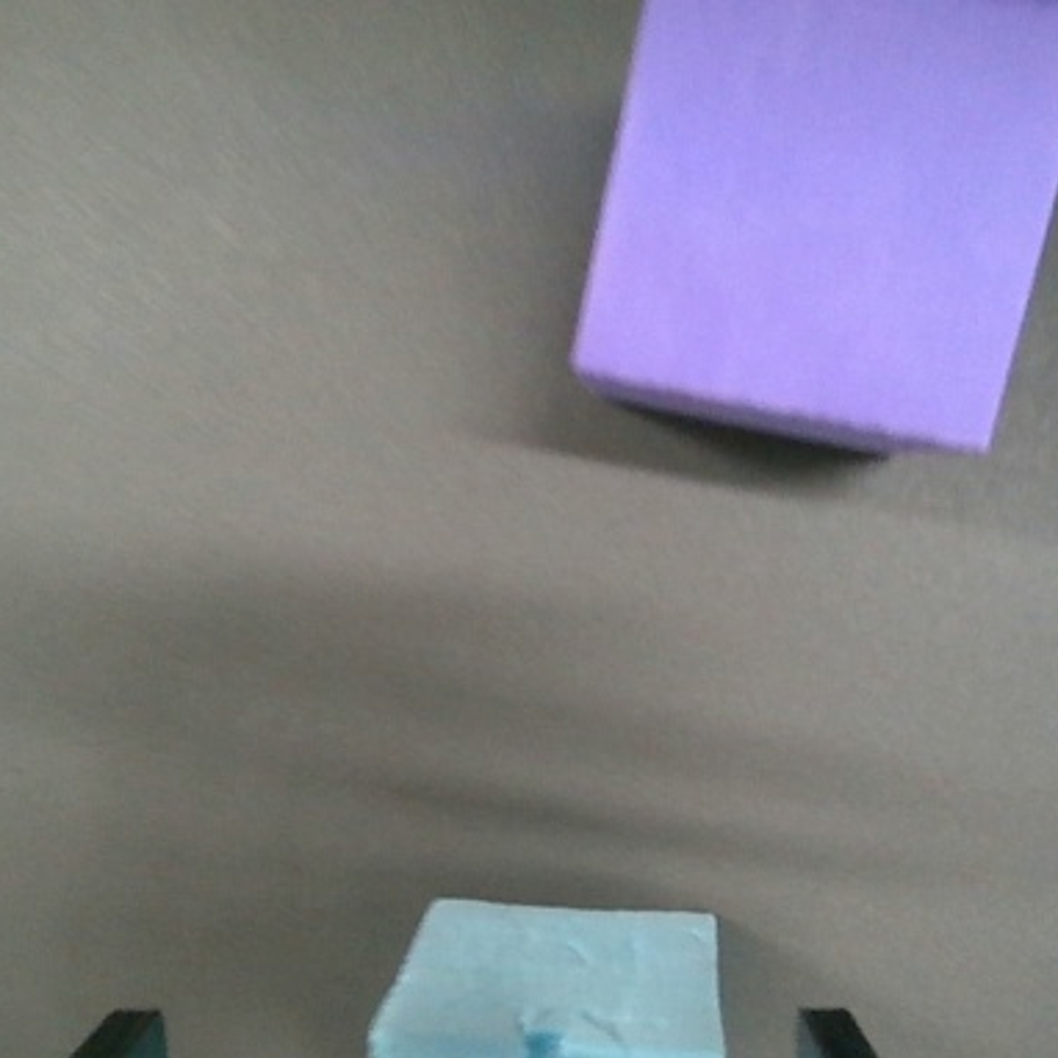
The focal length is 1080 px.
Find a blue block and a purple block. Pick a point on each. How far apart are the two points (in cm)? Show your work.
Blue block: at (544, 1039), depth ≈ 17.1 cm
Purple block: at (829, 200), depth ≈ 15.3 cm
Difference across the image ≈ 13.3 cm
Depth difference = 17.1 − 15.3 = 1.8 cm
Distance = √(difference across the image² + depth difference²) = √(13.3² + 1.8²) = 13.4 cm
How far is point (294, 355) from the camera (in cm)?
22.0
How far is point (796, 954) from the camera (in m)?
0.23
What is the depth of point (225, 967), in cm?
24.4
